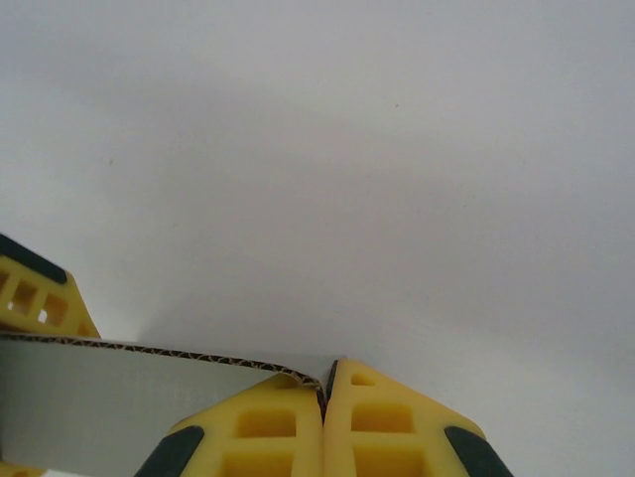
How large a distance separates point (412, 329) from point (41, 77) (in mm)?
381

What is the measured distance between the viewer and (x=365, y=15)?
0.281 m

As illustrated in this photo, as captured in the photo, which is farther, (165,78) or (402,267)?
(165,78)

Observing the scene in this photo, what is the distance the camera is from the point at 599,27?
0.237m

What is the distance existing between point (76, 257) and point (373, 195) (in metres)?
0.210

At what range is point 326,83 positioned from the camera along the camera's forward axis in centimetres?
26.9

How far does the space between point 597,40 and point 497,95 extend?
6.9cm

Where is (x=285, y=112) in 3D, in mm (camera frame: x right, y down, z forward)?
(-24, -87, 269)

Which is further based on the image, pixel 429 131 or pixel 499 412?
pixel 429 131

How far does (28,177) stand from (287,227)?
22.7 centimetres

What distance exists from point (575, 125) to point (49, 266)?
26.7cm

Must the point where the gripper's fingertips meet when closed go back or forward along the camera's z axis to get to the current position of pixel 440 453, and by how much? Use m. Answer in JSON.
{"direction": "back", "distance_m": 0.037}

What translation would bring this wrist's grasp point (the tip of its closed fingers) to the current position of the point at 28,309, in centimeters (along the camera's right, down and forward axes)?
(-9.7, -1.2, 3.3)

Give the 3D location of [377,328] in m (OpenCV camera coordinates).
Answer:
(0.031, 0.049, 0.210)

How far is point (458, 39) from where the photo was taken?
0.842ft

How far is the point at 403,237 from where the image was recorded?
0.729 ft

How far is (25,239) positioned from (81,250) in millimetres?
55

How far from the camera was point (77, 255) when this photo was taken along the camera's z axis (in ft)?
0.887

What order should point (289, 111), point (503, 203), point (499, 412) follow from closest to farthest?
1. point (499, 412)
2. point (503, 203)
3. point (289, 111)

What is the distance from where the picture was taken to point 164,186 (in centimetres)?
27.2

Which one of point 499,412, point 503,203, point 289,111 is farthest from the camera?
point 289,111

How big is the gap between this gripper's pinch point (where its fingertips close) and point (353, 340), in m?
0.120

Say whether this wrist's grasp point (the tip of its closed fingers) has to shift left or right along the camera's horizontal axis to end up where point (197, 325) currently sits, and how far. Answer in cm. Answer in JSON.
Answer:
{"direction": "left", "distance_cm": 7.4}

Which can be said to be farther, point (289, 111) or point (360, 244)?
point (289, 111)

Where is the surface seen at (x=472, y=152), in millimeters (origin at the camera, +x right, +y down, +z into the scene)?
(91, -51, 229)

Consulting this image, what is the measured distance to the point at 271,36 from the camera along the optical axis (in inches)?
11.63

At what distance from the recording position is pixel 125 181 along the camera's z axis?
0.282 metres
